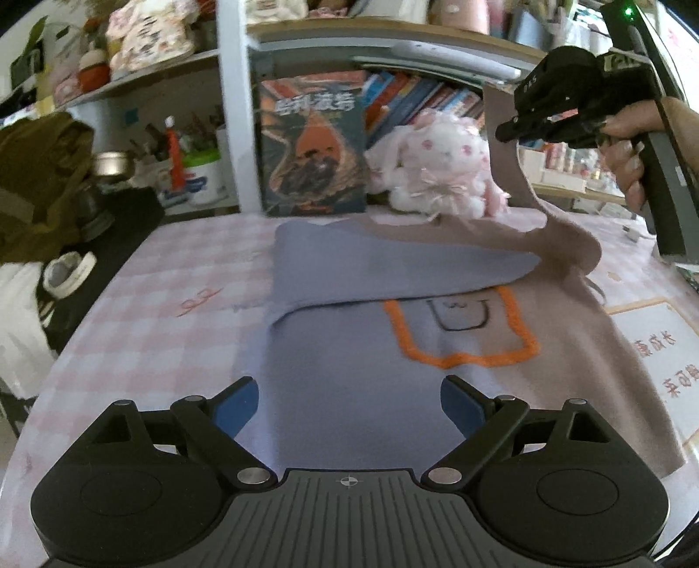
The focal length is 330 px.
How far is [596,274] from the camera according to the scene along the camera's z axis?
0.379 metres

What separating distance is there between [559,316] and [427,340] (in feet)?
0.515

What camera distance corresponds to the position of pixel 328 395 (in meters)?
0.228

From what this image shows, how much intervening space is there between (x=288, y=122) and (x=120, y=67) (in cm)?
31.9

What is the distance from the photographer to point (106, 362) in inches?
10.27

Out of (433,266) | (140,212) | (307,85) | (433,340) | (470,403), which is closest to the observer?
(470,403)

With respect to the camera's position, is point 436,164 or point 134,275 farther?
point 436,164

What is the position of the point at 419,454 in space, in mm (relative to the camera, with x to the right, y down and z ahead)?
(44, 97, 188)

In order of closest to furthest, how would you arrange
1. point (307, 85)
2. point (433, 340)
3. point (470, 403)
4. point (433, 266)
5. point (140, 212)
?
point (470, 403) < point (433, 340) < point (433, 266) < point (307, 85) < point (140, 212)

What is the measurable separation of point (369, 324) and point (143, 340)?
0.234 metres

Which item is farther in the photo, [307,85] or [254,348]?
[307,85]

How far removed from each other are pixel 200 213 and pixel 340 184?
288 millimetres

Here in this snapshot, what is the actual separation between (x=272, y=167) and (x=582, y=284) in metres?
0.480

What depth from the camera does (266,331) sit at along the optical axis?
28.9 cm

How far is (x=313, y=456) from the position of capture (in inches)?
7.56

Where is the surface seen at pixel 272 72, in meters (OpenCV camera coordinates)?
(-0.182, -0.534, 0.610)

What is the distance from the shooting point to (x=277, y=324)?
295 mm

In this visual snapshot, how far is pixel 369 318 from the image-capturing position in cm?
29.9

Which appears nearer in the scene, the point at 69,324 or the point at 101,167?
the point at 69,324

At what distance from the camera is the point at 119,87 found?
0.485 metres

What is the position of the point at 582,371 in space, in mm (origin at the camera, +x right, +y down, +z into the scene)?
(209, 63, 236)

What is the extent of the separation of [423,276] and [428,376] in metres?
0.141

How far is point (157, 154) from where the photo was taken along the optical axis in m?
0.597
